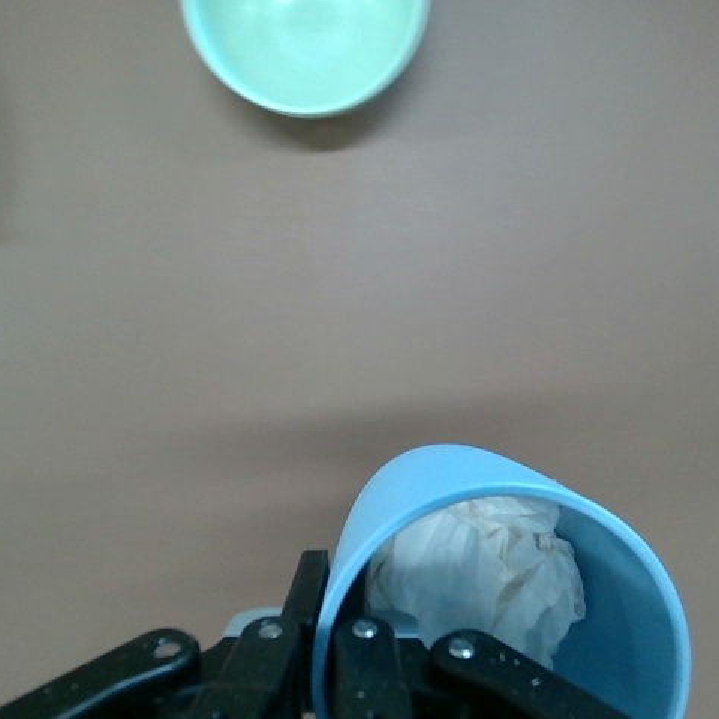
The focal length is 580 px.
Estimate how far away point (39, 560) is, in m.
0.41
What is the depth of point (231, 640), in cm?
12.4
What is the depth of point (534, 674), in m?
0.10
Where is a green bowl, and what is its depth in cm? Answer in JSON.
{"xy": [303, 51], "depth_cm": 36.4}
